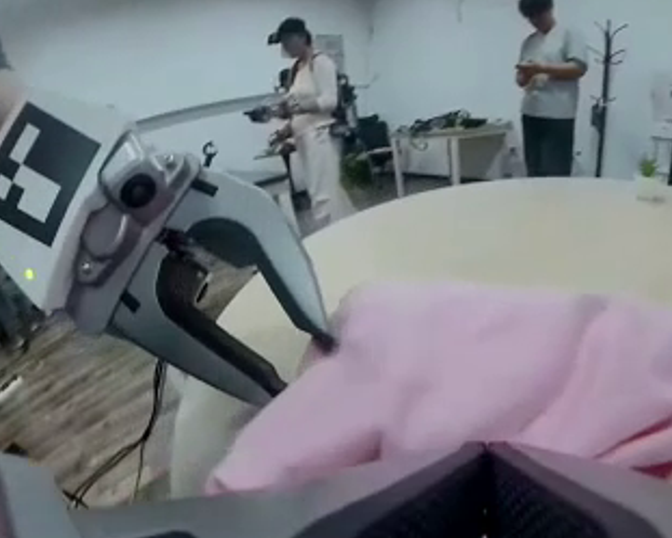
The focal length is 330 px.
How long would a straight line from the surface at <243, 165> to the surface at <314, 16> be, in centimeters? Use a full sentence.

In the real scene, the surface at <243, 165> and the surface at <314, 16> are separated by 228.8 centimeters, point to point.

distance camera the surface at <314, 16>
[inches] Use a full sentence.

The surface at <314, 16> appears at a camera distance of 167.7 inches.

